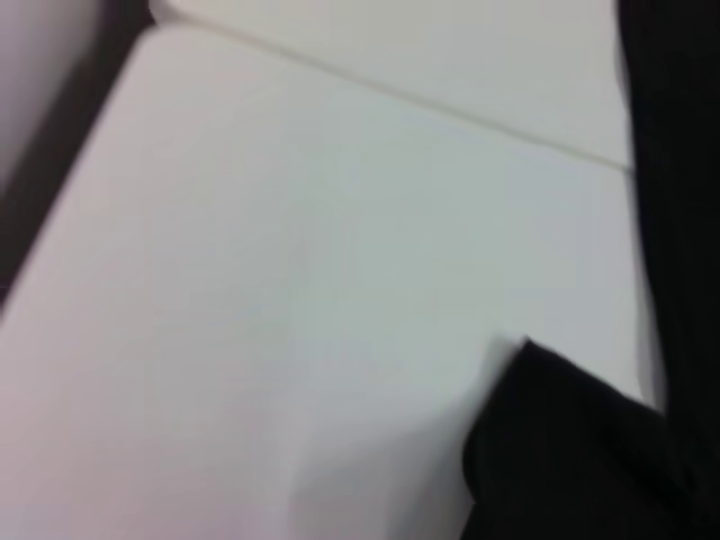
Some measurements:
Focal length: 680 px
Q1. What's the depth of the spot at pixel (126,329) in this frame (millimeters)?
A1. 236 millimeters

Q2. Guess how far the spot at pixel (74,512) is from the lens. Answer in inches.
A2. 7.9 inches

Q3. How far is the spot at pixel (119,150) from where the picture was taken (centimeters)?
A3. 28.0 centimeters

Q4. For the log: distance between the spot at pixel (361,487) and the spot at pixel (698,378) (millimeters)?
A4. 170 millimeters

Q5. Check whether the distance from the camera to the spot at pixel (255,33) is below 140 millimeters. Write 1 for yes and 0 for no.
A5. 0

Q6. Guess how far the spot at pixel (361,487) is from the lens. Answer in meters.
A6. 0.231 meters

